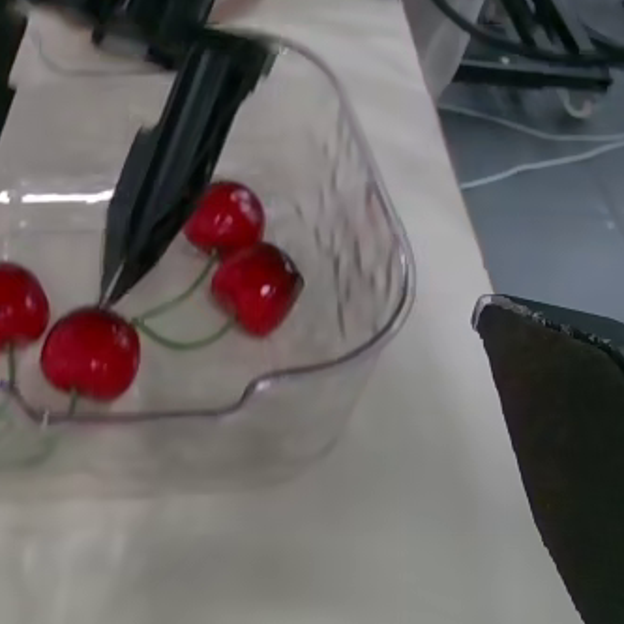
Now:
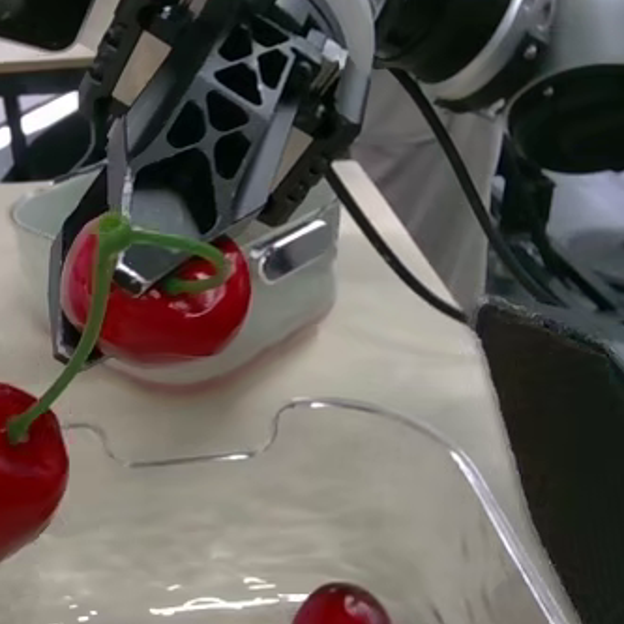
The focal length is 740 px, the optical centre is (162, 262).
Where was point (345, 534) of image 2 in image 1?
[243, 159]
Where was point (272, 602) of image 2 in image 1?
hidden
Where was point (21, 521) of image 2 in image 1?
moved
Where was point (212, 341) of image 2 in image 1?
moved
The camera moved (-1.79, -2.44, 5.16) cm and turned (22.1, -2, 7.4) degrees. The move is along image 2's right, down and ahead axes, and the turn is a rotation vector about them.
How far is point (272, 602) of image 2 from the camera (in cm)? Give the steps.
Match in image 1: hidden, so can't triangulate
Estimated depth ≈ 24.7 cm
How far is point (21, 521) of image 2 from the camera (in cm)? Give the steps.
Match in image 1: it moved, so can't triangulate
Estimated depth ≈ 10.5 cm
